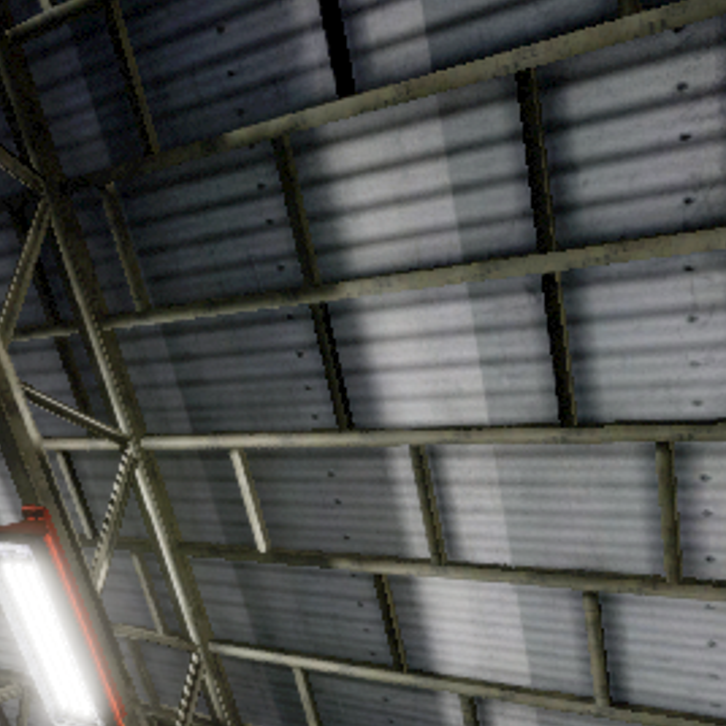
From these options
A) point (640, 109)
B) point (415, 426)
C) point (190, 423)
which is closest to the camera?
point (640, 109)

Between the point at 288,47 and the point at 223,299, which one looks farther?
the point at 223,299

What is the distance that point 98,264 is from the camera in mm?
6222

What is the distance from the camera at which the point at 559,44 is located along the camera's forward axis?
172 inches

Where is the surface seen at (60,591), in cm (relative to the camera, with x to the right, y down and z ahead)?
(-200, 151, 537)

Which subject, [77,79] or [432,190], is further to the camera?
[77,79]

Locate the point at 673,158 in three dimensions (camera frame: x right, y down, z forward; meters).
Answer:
(1.38, -0.88, 4.36)

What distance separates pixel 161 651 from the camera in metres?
7.48

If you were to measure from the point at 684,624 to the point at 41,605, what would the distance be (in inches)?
158

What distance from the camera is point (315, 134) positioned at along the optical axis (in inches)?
202

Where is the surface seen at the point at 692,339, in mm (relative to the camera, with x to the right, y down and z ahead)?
(1588, -69, 4553)

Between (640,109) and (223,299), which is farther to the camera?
(223,299)

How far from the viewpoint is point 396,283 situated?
5105mm

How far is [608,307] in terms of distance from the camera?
469 cm

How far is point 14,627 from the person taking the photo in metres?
5.66

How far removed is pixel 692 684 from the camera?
5138 mm

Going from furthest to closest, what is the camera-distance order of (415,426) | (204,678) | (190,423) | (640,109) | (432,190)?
(204,678) > (190,423) > (415,426) > (432,190) > (640,109)

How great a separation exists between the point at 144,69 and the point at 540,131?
2.47 meters

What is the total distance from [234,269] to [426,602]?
258 cm

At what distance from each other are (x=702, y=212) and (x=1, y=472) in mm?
6141

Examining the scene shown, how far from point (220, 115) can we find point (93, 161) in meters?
1.12

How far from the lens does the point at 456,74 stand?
460 centimetres

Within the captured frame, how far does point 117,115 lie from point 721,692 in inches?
200
